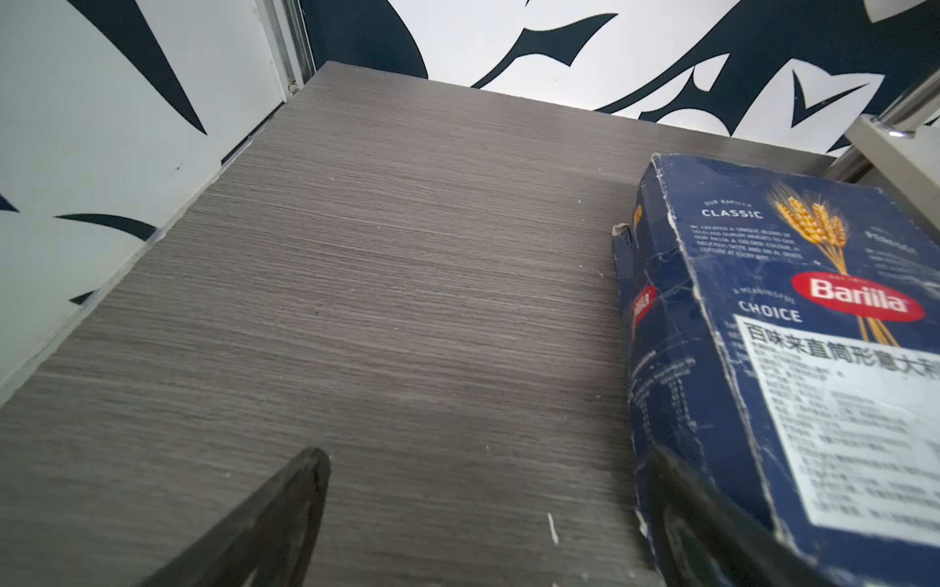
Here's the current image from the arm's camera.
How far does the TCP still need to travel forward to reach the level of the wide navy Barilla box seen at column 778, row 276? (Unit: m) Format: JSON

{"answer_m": 0.068}

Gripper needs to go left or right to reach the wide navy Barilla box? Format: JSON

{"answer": "right"}

